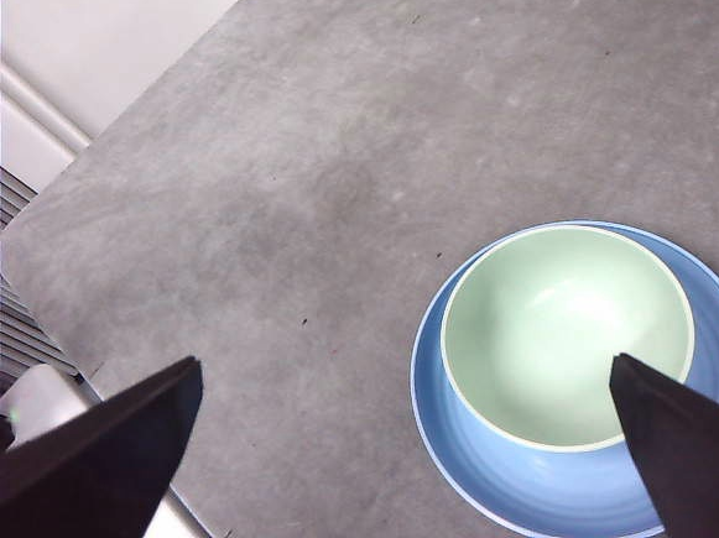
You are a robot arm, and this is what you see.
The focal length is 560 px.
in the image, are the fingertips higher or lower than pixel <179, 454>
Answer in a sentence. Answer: In the image, the fingertips appear higher than pixel <179, 454>.
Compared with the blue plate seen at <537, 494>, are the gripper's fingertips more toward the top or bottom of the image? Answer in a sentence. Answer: The gripper's fingertips are closer to the top edge than the blue plate seen at <537, 494>.
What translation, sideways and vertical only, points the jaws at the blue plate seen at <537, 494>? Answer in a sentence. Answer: Move 7.4 cm right and 17.8 cm down.
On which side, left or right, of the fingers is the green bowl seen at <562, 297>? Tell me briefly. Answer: Confirmed: right.
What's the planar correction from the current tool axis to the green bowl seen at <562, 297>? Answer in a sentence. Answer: It's 10.6 cm right and 10.2 cm down in the gripper's frame.
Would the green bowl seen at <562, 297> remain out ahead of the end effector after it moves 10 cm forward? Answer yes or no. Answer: yes
